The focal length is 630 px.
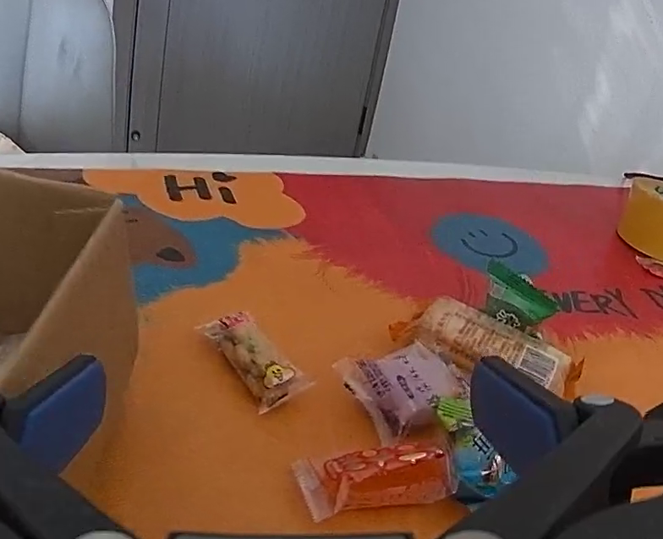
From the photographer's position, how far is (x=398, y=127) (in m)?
1.873

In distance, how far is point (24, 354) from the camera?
147 mm

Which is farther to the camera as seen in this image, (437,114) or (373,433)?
(437,114)

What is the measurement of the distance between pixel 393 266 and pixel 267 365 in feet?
0.496

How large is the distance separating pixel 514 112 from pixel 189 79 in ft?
3.260

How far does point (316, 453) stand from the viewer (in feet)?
0.878

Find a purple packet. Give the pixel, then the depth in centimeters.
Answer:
(402, 384), 27.9 centimeters

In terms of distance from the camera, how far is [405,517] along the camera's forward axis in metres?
0.245

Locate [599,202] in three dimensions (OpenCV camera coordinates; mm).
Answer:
(261, -60, 571)

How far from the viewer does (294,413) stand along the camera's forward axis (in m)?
0.285

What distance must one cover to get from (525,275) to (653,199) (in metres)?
0.157

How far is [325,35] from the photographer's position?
1.848 metres

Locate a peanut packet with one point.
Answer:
[260,364]

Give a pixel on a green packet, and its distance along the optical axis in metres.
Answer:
[512, 299], 0.335 metres

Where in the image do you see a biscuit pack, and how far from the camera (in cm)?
(492,338), 32.0 cm

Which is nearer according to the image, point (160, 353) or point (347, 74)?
point (160, 353)

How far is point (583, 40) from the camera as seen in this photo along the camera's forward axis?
1.084 metres

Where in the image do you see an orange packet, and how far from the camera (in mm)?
(373, 478), 236 mm

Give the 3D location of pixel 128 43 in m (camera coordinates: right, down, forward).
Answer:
(-0.585, -0.651, 1.677)

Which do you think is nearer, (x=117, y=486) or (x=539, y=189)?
(x=117, y=486)

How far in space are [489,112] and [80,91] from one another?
0.950 m

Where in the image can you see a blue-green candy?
(480, 455)

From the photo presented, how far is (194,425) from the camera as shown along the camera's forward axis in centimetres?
26.6
